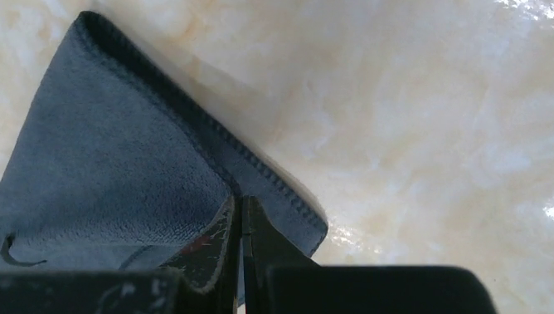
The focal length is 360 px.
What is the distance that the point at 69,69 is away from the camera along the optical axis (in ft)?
0.56

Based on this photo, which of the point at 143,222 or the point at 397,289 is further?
the point at 143,222

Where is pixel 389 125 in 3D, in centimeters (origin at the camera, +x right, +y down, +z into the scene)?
(4.8, -1.4, 15.8)

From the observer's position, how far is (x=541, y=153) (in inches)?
5.96

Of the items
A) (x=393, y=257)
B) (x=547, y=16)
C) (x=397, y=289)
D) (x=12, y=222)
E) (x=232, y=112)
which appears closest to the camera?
(x=397, y=289)

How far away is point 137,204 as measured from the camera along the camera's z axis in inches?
7.77

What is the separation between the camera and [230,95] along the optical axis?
166 mm

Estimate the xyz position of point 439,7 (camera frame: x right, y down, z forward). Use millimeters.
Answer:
(59, -55, 133)

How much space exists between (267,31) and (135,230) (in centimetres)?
13.2

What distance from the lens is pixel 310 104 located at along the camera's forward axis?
16.0cm

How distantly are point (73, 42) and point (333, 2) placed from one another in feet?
0.40

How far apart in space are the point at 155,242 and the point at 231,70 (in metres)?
0.11

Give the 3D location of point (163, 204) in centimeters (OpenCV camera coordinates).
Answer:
(-6.2, 2.6, 19.4)

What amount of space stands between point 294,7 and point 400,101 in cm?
5.8

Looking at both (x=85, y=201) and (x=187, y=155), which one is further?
(x=85, y=201)

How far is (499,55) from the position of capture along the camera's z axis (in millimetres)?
137

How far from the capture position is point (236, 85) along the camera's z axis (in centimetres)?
16.3

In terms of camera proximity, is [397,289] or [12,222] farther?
[12,222]

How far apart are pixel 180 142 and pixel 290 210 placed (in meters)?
0.07

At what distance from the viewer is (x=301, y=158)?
0.17m

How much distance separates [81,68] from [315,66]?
11.4cm

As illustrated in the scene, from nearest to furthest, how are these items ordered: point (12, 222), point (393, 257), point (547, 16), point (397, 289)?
point (397, 289) < point (547, 16) < point (393, 257) < point (12, 222)

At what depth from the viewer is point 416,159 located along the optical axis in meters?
0.16
